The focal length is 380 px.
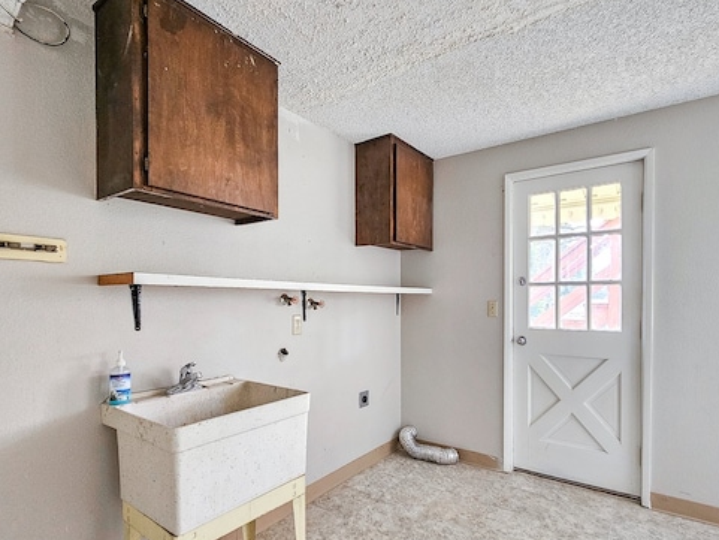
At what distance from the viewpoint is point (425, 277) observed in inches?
117

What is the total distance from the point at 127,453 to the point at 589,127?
2933 millimetres

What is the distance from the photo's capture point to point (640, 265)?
84.2 inches

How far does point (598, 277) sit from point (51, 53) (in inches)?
111

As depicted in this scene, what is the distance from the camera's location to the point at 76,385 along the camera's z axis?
4.67 feet

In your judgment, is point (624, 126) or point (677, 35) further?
point (624, 126)

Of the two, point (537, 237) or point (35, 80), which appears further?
point (537, 237)

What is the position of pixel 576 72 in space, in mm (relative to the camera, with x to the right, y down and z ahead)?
(1036, -919, 1821)

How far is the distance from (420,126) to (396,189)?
0.41 m

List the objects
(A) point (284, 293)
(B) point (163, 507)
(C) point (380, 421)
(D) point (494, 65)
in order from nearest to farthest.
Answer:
(B) point (163, 507) < (D) point (494, 65) < (A) point (284, 293) < (C) point (380, 421)

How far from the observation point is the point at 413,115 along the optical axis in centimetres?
231

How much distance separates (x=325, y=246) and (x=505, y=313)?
4.36 feet

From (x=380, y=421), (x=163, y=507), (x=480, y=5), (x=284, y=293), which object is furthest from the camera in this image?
(x=380, y=421)

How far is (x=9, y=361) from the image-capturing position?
130 cm

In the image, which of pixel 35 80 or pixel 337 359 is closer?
pixel 35 80

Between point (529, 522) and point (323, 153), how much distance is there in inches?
97.6

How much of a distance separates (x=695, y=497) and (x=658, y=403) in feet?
1.71

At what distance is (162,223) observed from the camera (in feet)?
5.66

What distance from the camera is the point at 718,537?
168cm

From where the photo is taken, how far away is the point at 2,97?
4.52 feet

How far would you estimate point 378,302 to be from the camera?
285 centimetres

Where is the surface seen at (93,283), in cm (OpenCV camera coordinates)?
(-99, 6, 150)

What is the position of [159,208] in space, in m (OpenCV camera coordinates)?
(-0.85, -0.25, 1.72)
